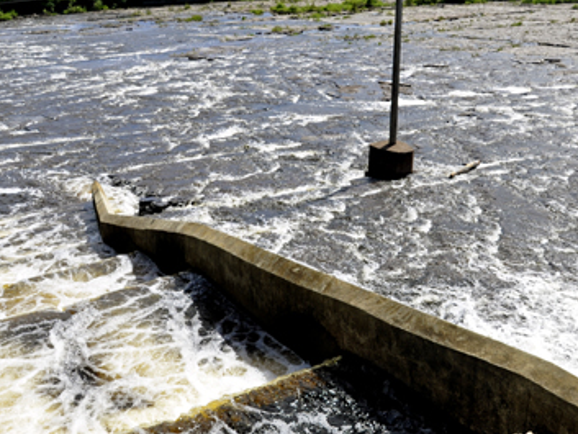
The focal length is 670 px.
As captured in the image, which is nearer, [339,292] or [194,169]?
[339,292]

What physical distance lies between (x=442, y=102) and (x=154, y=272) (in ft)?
45.7

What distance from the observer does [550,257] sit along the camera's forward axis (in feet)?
30.6

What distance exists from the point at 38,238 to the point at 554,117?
13825 mm

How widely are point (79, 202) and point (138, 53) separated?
80.1ft

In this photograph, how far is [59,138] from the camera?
18287 mm

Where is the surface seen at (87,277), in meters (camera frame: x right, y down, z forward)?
(-2.62, 0.79, 9.17)

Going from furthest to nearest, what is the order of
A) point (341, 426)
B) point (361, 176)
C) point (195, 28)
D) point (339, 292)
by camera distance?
point (195, 28) → point (361, 176) → point (339, 292) → point (341, 426)

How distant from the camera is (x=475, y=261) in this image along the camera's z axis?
937 cm

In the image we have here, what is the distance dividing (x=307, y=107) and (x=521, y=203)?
10.3 m

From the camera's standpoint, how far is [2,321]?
7.36 m

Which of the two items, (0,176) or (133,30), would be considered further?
(133,30)

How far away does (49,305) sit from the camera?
827 centimetres

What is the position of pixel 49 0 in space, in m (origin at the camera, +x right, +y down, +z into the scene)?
(-25.16, -22.97, 74.39)

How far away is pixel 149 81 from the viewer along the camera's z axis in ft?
88.1

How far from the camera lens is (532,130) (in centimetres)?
1692

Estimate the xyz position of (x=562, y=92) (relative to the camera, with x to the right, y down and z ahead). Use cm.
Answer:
(920, -420, 2177)

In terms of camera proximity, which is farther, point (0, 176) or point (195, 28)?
point (195, 28)

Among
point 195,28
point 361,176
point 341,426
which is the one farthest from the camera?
point 195,28

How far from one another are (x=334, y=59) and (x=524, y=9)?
131ft

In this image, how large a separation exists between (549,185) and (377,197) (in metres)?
3.42

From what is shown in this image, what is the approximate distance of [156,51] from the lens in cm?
3634

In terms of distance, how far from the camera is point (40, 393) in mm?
6113
